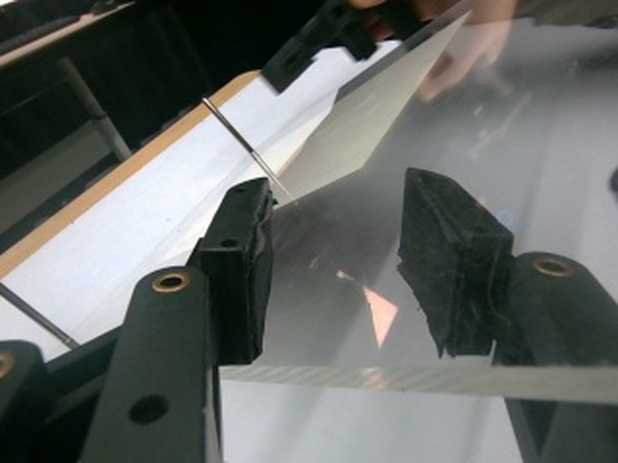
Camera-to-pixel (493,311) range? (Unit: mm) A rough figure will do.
78 mm.
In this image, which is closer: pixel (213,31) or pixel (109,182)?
Pixel (109,182).
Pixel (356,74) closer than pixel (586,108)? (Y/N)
N.
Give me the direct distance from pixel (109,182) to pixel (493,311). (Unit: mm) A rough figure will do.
531 mm.
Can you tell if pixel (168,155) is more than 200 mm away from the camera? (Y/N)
Y.
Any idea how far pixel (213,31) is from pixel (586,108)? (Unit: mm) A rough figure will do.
1267 mm.
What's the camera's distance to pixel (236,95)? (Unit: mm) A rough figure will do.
577 mm.
